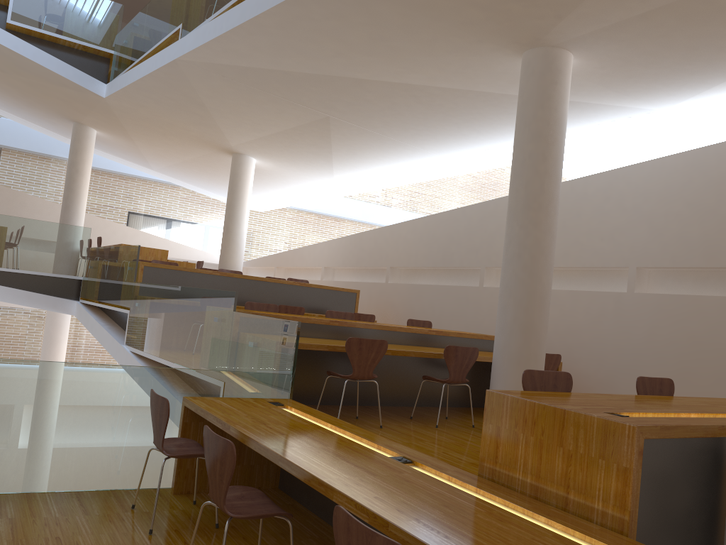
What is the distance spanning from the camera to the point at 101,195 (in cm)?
1421

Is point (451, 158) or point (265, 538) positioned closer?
point (265, 538)

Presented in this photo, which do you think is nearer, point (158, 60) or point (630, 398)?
point (630, 398)

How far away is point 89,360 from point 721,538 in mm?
13877

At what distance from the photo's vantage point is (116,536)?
320 cm

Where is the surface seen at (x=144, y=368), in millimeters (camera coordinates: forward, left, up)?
(3978, 1379, -608)

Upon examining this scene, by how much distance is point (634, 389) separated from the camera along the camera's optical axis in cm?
622

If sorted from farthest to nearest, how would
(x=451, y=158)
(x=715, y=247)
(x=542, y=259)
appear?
(x=451, y=158)
(x=715, y=247)
(x=542, y=259)

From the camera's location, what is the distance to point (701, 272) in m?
6.03

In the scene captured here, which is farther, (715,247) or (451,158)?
(451,158)

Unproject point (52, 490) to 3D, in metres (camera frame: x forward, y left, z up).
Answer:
(3.73, 1.85, -1.29)

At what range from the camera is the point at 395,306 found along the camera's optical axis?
32.3ft

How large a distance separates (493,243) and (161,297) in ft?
13.6

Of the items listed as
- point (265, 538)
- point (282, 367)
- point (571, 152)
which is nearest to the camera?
point (265, 538)

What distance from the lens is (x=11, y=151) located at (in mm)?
13270

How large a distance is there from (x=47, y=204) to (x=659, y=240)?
12112 millimetres

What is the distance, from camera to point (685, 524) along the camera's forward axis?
238 cm

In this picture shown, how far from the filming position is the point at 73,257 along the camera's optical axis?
9.61 metres

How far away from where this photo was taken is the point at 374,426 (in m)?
4.97

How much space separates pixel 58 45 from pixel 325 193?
523cm

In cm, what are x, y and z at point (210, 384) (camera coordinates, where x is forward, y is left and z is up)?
(418, 101, -74)

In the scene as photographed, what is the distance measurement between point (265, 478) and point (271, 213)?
10889 mm

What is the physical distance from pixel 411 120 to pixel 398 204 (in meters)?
2.55
